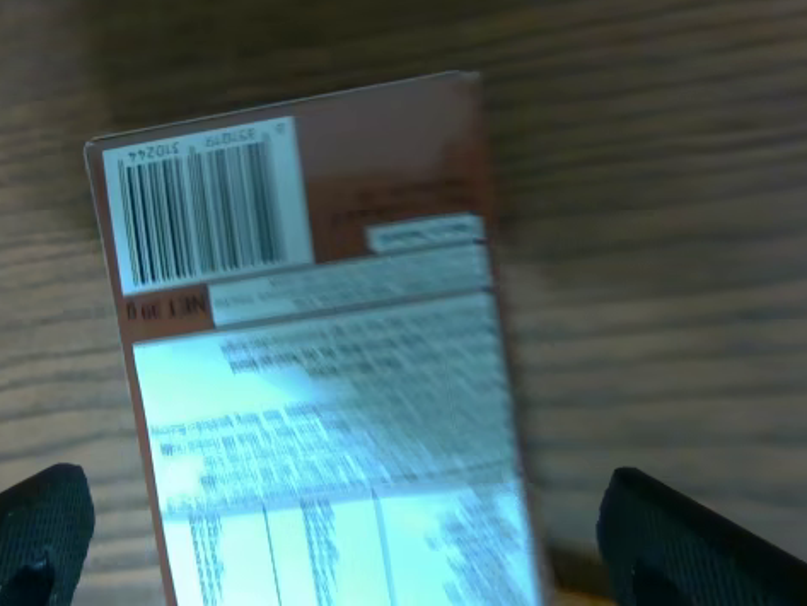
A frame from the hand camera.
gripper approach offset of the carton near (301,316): 2 centimeters
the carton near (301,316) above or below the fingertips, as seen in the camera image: above
